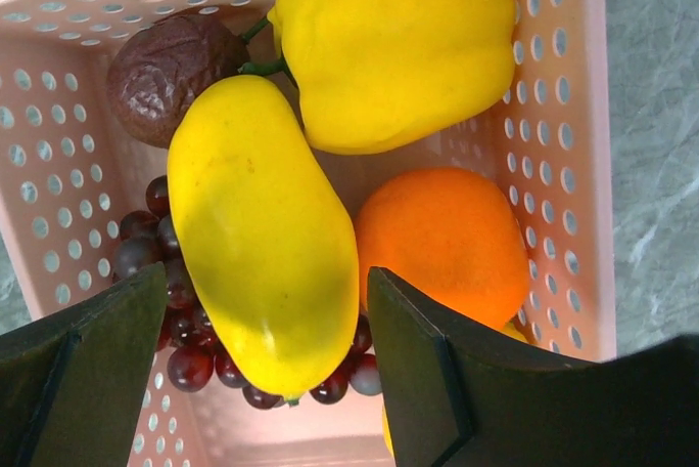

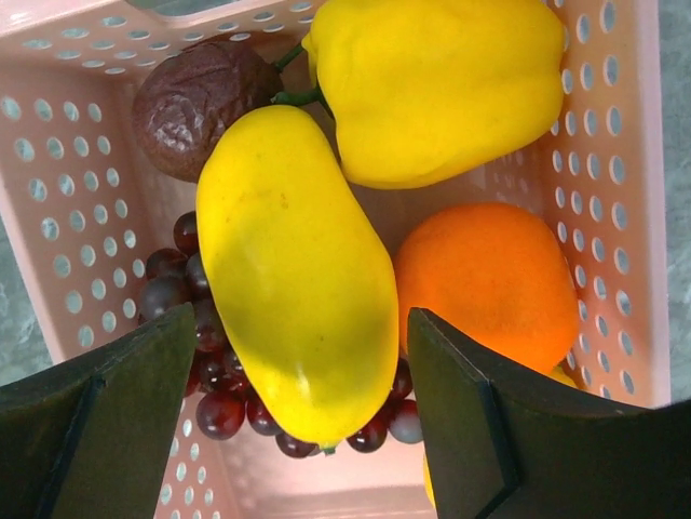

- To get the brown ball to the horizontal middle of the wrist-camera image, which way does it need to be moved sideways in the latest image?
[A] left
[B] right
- [B] right
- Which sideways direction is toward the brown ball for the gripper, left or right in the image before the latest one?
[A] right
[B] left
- [B] left
